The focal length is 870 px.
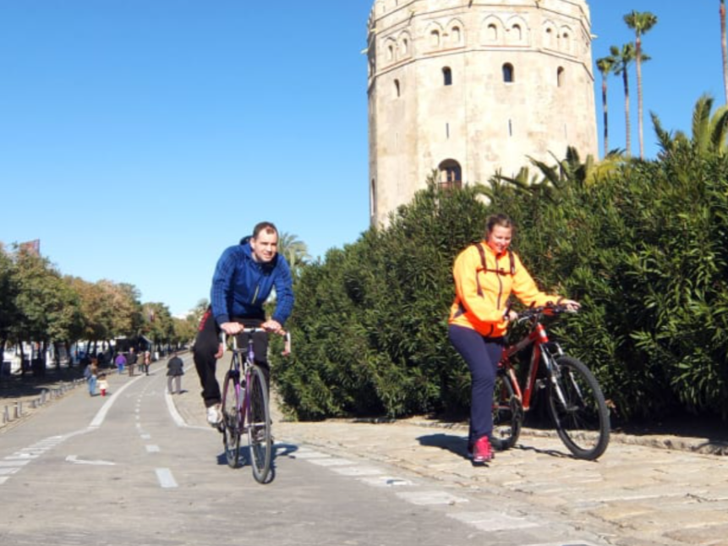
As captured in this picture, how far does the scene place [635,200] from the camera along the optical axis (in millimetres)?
8639

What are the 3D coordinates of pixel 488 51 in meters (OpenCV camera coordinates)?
(6.85, -12.18, 47.72)

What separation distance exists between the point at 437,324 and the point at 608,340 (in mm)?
3491

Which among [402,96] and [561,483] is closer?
[561,483]

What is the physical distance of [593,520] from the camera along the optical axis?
5.05 m

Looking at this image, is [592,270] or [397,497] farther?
[592,270]

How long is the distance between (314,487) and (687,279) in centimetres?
384

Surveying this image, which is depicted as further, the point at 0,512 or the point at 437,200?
the point at 437,200

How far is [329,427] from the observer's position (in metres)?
13.3

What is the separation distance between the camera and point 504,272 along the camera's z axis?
285 inches

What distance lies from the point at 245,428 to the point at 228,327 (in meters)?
0.81

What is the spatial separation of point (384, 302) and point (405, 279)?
87 centimetres

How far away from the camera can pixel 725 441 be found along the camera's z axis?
7798 mm

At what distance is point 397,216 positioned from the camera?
1454 cm

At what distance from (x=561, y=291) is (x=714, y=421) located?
207 centimetres

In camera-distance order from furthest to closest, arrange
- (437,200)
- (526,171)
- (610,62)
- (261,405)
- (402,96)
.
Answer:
(610,62)
(402,96)
(526,171)
(437,200)
(261,405)

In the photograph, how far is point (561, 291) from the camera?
366 inches

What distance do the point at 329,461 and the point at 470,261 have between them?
8.14 feet

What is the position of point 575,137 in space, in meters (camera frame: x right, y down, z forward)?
(11.90, -7.64, 48.60)

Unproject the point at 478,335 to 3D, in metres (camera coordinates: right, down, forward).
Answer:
(0.95, 0.52, 7.19)

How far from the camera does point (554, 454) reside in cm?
767

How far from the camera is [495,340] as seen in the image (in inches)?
291

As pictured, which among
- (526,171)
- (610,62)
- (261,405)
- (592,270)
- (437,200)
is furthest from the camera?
(610,62)
